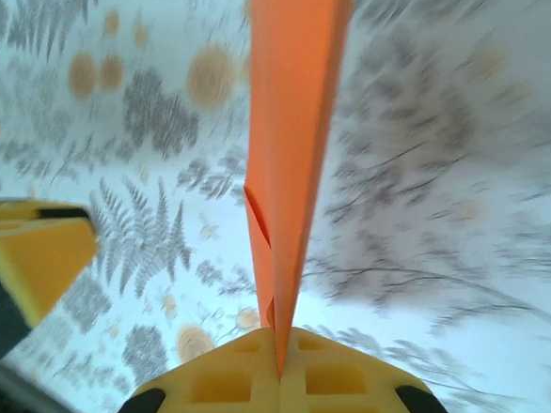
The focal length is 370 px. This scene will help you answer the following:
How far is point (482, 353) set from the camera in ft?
0.563

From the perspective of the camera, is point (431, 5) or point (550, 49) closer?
point (550, 49)

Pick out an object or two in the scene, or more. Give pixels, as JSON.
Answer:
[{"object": "orange paper", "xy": [295, 103]}]

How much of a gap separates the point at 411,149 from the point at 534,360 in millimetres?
110

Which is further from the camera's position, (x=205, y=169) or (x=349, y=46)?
(x=205, y=169)

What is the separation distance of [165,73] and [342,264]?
18.3 centimetres

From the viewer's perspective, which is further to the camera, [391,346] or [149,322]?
[149,322]

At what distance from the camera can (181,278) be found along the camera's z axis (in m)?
0.271

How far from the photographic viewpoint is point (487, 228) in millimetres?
167

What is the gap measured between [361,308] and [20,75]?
400 mm

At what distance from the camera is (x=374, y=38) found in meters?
0.187

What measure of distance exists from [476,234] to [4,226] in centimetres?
19.8

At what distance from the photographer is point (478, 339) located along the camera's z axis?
172mm

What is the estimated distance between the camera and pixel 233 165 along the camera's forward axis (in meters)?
0.239

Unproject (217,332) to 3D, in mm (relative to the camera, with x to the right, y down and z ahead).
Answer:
(-40, 88, 257)

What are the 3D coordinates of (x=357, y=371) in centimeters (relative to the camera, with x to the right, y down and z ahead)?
(1.6, 3.1, 6.9)

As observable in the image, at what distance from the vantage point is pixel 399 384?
63 mm

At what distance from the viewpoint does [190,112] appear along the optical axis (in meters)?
0.254
